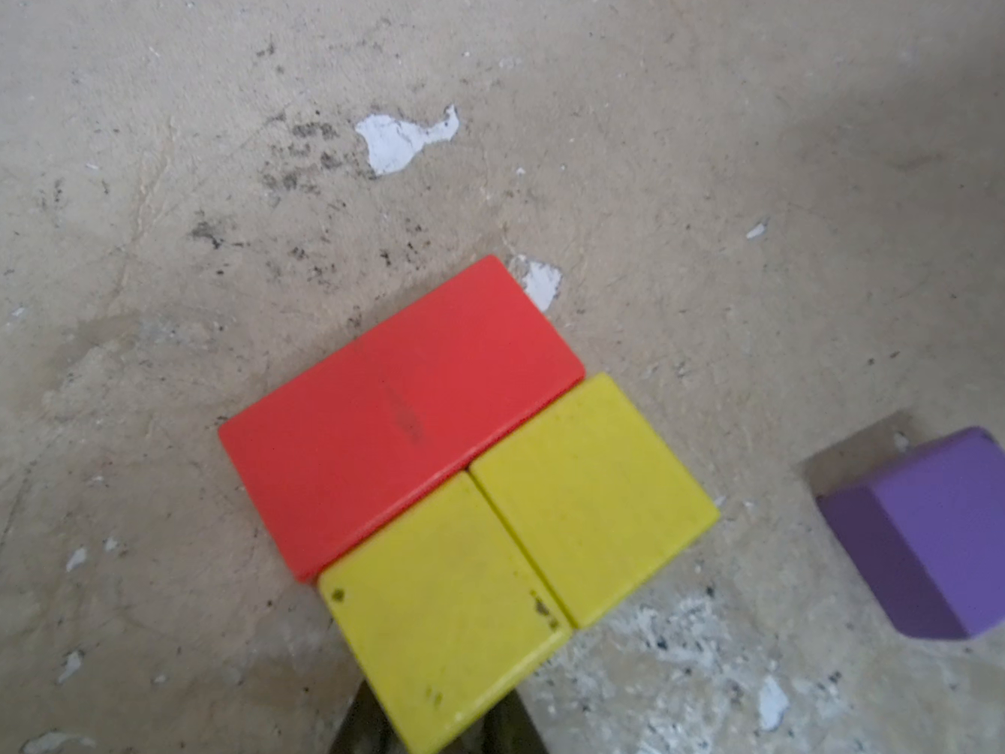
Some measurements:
Estimate the width of the yellow block seen at column 596, row 497: is it above 7cm? Yes or no?
no
With the yellow block seen at column 596, row 497 as the goal, is the required motion of the red block seen at column 371, row 428 to the left or to the right in the image?
right
